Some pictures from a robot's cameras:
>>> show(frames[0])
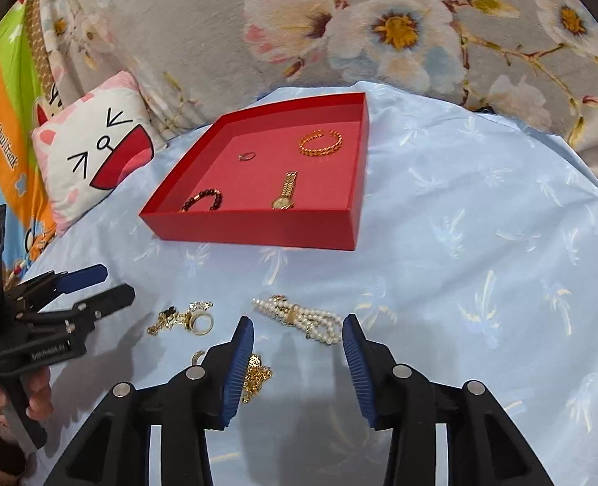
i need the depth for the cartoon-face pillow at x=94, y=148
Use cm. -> 43.1
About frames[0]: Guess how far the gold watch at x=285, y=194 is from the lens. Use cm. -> 27.9
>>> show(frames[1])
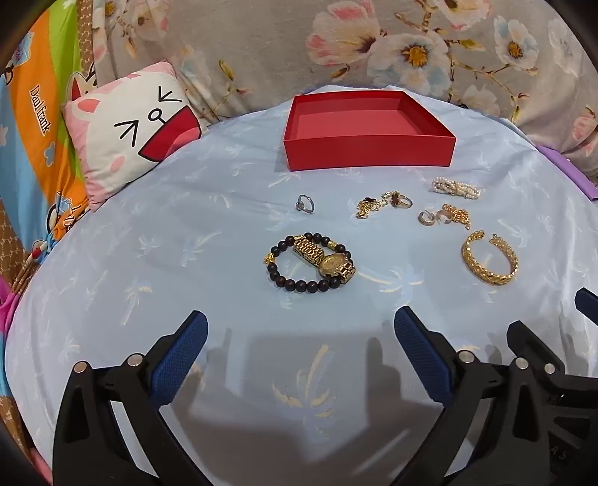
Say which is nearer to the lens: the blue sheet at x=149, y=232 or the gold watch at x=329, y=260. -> gold watch
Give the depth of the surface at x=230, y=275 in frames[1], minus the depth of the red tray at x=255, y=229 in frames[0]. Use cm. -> -4.1
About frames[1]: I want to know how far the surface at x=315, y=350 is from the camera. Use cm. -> 13.0
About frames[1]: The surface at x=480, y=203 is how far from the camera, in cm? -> 20.7
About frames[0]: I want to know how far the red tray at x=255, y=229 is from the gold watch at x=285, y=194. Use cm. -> 7.3
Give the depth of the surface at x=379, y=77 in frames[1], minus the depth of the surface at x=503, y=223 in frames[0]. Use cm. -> 24.4
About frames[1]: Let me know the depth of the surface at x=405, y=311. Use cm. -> 10.1
